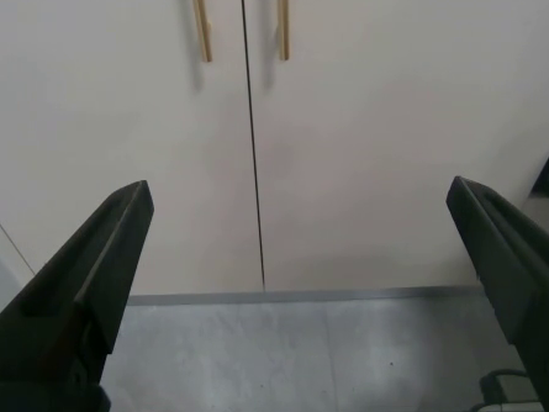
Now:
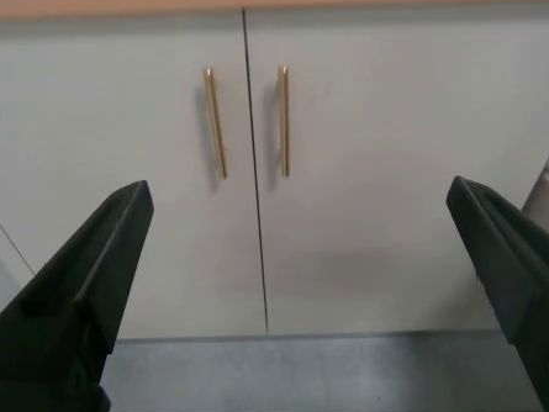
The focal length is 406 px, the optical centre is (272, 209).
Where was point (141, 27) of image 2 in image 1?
out of view
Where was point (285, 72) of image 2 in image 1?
out of view
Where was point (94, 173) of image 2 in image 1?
[49, 61]
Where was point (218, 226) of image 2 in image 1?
[205, 141]
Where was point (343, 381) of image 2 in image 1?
[351, 347]
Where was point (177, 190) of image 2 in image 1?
[152, 88]
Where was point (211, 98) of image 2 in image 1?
out of view
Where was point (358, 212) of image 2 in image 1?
[371, 124]
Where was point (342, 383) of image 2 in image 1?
[349, 348]
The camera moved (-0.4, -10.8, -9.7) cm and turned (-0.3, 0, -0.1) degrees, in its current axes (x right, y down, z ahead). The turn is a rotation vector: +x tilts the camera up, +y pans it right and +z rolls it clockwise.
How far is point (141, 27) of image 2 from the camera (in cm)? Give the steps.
Same point in image 1: out of view, so can't triangulate
Depth ≈ 38.7 cm
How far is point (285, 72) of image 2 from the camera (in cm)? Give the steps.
Same point in image 1: out of view, so can't triangulate
Depth ≈ 41.1 cm
